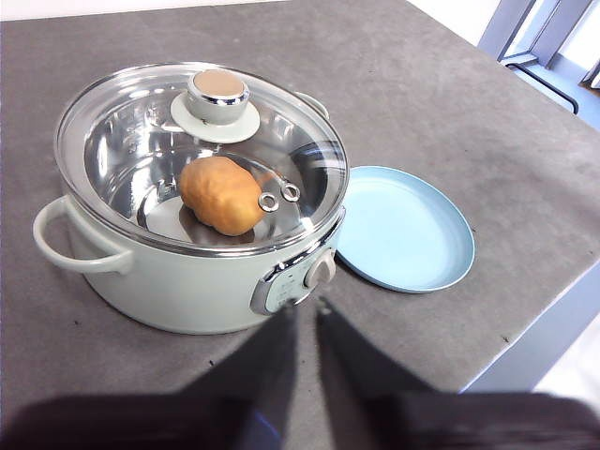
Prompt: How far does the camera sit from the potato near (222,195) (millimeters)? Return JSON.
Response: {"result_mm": 379}

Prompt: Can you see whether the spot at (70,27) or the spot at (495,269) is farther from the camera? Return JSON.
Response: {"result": "spot at (70,27)"}

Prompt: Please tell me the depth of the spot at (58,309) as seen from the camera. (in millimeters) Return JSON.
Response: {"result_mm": 387}

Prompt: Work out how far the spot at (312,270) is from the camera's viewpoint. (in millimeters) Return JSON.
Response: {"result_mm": 348}

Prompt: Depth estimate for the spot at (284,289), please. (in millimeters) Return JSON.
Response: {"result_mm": 347}

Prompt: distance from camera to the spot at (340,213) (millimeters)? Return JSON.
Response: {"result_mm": 367}

